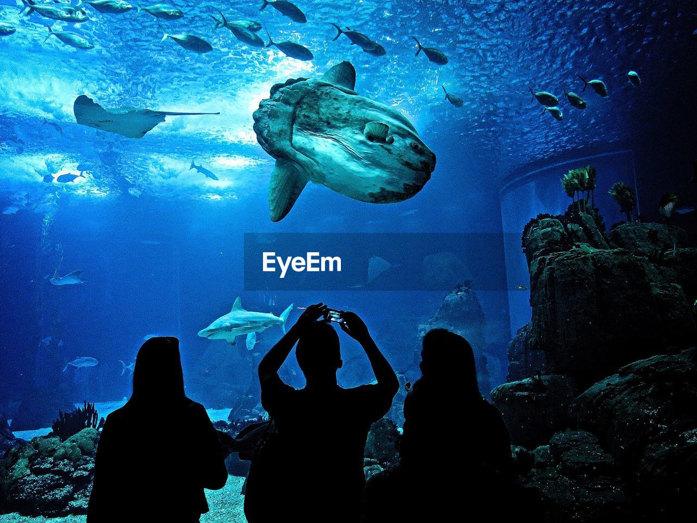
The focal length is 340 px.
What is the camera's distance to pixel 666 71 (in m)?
12.1

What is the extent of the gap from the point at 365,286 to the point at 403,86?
49.2 ft

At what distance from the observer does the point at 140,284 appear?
44438 mm

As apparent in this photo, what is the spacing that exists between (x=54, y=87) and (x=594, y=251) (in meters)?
19.1

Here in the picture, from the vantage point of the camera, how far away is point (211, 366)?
2452 centimetres

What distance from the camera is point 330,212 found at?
91.9ft

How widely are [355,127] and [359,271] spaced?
2350 centimetres

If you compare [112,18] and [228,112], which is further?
[228,112]

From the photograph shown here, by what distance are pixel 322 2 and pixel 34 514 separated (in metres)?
13.2

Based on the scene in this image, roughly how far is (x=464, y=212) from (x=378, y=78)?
13367 millimetres

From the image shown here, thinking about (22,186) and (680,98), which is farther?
(22,186)

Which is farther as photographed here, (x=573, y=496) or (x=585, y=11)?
(x=585, y=11)

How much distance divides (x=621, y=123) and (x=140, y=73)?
2007cm

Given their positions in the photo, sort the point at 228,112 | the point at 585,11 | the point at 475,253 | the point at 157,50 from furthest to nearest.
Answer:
the point at 475,253 > the point at 228,112 > the point at 157,50 > the point at 585,11

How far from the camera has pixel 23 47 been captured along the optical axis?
11.8 metres

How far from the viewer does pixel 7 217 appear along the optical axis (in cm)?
2444

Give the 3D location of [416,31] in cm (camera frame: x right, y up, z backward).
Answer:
(215, 725, -1082)

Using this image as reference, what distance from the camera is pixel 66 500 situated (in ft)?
20.0

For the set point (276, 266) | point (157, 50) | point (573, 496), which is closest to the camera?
point (573, 496)

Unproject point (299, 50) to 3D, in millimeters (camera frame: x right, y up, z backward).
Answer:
(-1243, 5324, -8664)

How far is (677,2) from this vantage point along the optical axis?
30.7 feet

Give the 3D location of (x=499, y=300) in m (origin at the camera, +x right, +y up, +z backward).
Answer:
(9.85, -2.55, -22.45)

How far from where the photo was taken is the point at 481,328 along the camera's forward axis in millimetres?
18297
